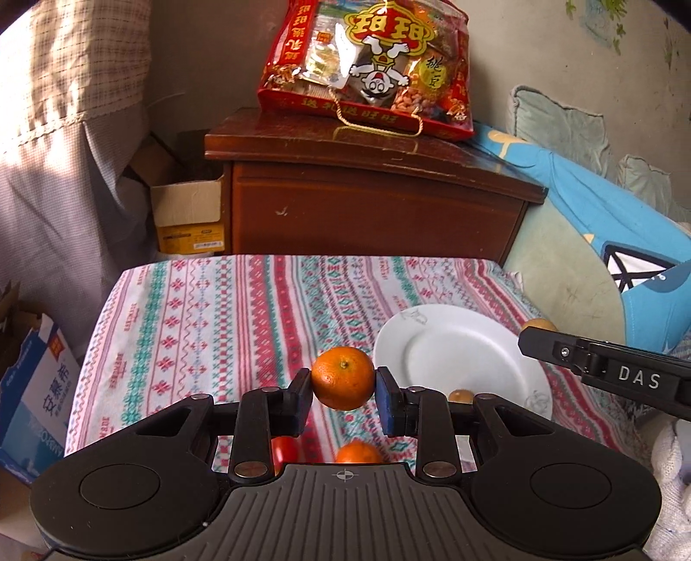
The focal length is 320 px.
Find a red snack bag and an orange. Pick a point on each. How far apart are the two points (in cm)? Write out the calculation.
Red snack bag: at (387, 63), depth ≈ 43.7 cm
Orange: at (341, 373), depth ≈ 14.0 cm
Gap in the image plane ≈ 43.7 cm
Depth gap = 43.7 − 14.0 = 29.7 cm
Total distance = √(gap in the image plane² + depth gap²) = √(43.7² + 29.7²) = 52.8 cm
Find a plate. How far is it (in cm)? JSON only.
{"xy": [442, 347], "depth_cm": 33.9}
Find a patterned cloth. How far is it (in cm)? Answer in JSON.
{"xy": [224, 328], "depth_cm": 31.2}
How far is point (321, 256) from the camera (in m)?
0.41
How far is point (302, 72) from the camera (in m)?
0.44
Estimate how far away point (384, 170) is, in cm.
36.1
